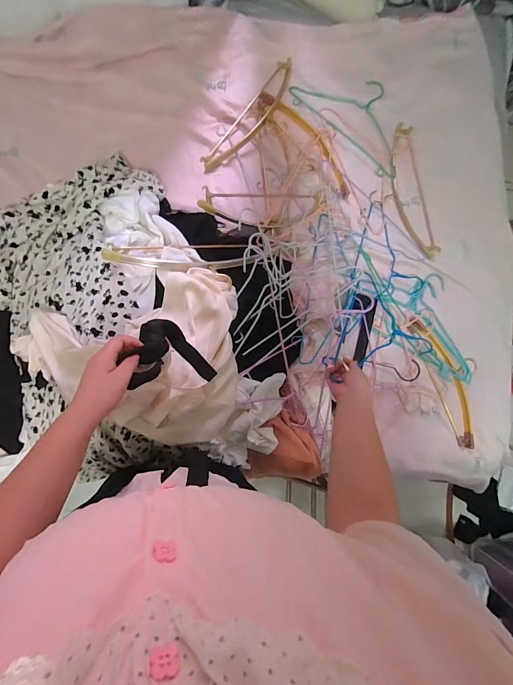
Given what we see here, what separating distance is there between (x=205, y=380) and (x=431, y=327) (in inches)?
24.61

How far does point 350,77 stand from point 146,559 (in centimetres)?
115.3

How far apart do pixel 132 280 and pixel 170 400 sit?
26.6 cm

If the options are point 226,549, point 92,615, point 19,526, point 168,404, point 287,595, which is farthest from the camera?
point 168,404

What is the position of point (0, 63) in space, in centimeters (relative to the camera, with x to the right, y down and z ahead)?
(-64.9, -70.4, 80.7)

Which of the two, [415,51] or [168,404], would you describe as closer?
[168,404]

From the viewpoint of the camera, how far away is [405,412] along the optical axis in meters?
0.834

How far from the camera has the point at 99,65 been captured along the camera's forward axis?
86.0 cm

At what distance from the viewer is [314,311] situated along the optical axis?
0.786 meters

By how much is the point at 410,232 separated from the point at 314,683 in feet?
3.058

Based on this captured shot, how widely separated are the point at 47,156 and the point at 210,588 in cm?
105.3

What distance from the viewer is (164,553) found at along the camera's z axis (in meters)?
0.221

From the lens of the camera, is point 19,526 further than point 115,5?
No

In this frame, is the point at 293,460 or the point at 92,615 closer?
the point at 92,615

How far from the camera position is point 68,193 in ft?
2.371

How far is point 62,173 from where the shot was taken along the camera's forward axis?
86.8 centimetres

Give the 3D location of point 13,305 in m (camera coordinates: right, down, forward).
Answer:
(-0.559, -0.085, 0.733)

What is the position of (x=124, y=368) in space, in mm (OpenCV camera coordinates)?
(-171, 34, 412)

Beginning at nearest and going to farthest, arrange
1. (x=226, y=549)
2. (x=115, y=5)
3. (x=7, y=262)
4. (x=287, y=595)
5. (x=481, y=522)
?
1. (x=287, y=595)
2. (x=226, y=549)
3. (x=7, y=262)
4. (x=115, y=5)
5. (x=481, y=522)

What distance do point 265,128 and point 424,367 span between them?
0.770 meters

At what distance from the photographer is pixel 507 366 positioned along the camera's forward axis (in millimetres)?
845

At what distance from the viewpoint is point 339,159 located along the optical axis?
0.876 meters

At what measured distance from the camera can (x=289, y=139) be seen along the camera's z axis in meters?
0.858
